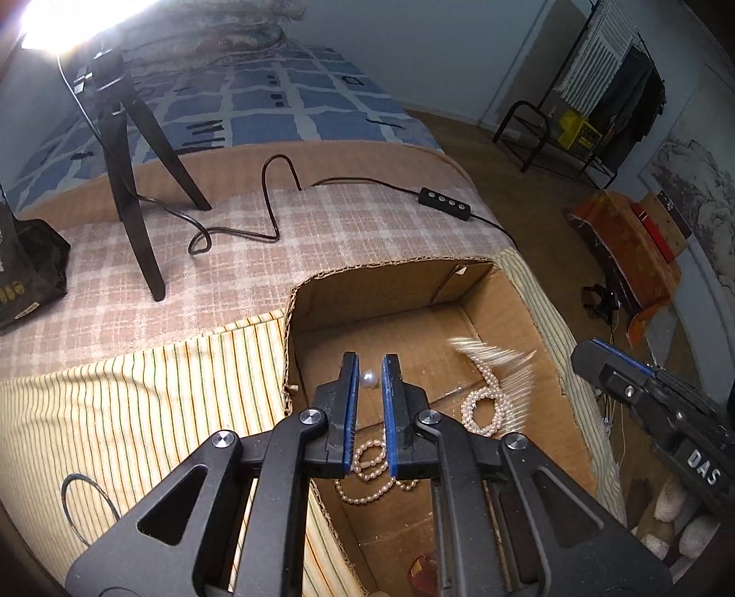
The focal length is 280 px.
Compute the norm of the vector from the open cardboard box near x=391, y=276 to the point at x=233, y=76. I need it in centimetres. 74.5 cm
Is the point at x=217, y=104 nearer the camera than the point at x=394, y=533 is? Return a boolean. false
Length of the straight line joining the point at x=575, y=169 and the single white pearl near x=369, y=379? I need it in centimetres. 294.1 cm
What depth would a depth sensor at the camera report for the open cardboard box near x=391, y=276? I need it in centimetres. 18.8 cm
